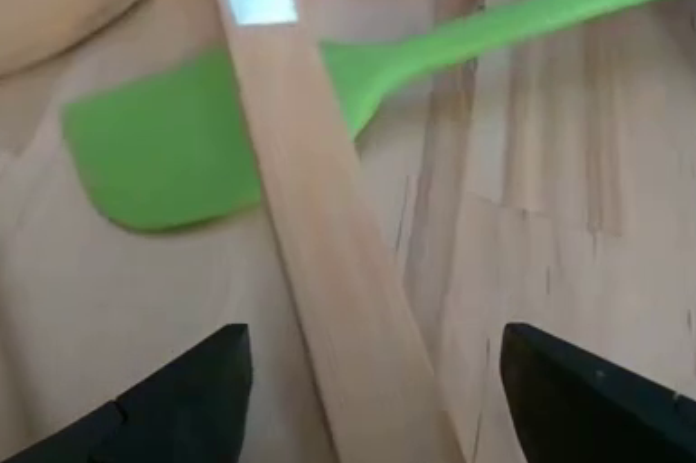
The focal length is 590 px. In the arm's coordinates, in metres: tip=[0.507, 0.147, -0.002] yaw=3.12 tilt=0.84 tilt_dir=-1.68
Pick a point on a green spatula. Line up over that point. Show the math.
Green spatula: pixel (174, 154)
Where the gripper would land: (386, 344)
Error right in the image: about -0.044 m
Error up in the image: about 0.040 m
Image right, in the arm's axes = (cos(yaw), sin(yaw)) = (cos(3.12), sin(3.12)) = (-1.000, 0.022)
Image up, in the arm's axes = (-sin(yaw), cos(yaw)) = (-0.022, -1.000)
Move = error right * image right + error up * image up = -0.044 * (-1.000, 0.022) + 0.040 * (-0.022, -1.000) = (0.043, -0.041) m
Goal = tip + move = (0.507, 0.147) + (0.043, -0.041) = (0.550, 0.106) m
Length of the move = sqrt(0.043^2 + (-0.041)^2) = 0.059 m
Lined up before moving (within 0.02 m)? 0.059 >= 0.02, so no
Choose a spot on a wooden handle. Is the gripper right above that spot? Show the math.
Wooden handle: pixel (319, 263)
Where the gripper would land: (386, 344)
Error right in the image: about -0.013 m
Error up in the image: about 0.014 m
Image right, in the arm's axes = (cos(yaw), sin(yaw)) = (cos(3.12), sin(3.12)) = (-1.000, 0.022)
Image up, in the arm's axes = (-sin(yaw), cos(yaw)) = (-0.022, -1.000)
Move = error right * image right + error up * image up = -0.013 * (-1.000, 0.022) + 0.014 * (-0.022, -1.000) = (0.013, -0.014) m
Goal = tip + move = (0.507, 0.147) + (0.013, -0.014) = (0.520, 0.133) m
Length of the move = sqrt(0.013^2 + (-0.014)^2) = 0.019 m
Lined up (within 0.02 m)? 0.019 < 0.02, so yes
